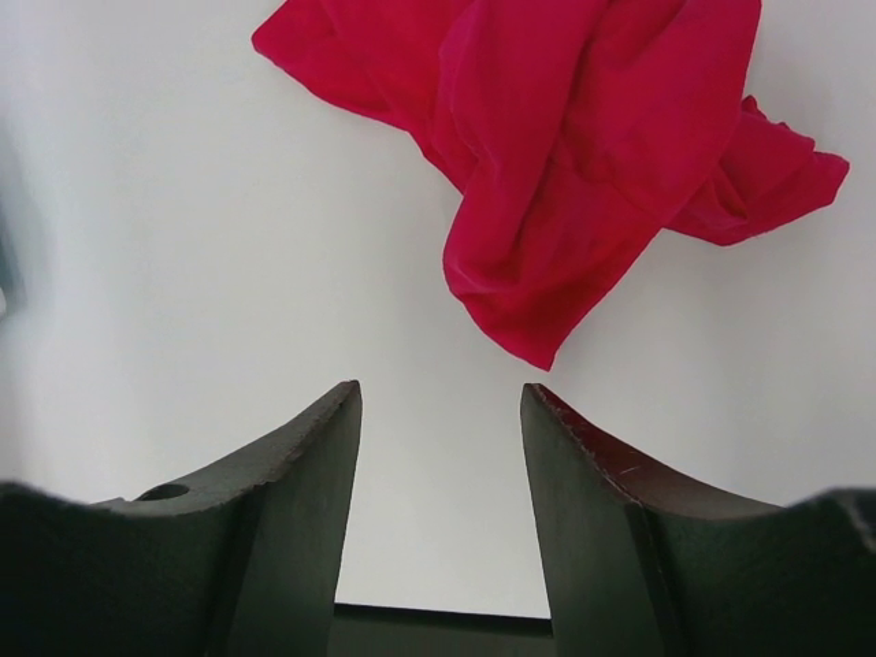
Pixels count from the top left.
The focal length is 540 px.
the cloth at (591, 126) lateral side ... Right.
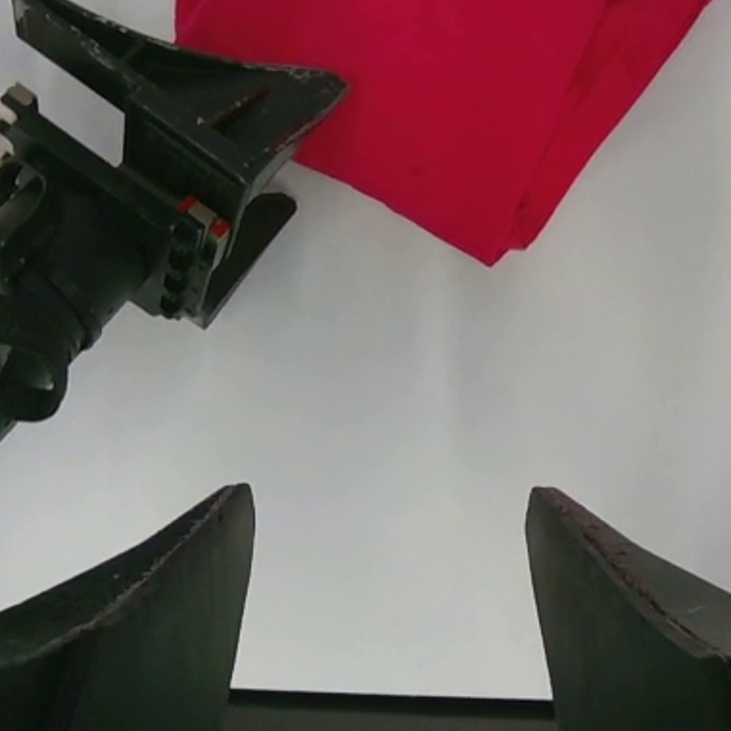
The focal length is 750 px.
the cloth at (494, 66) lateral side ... Right.
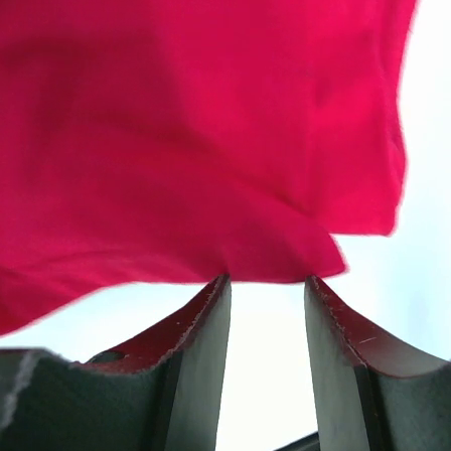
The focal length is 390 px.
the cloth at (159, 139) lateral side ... Left.
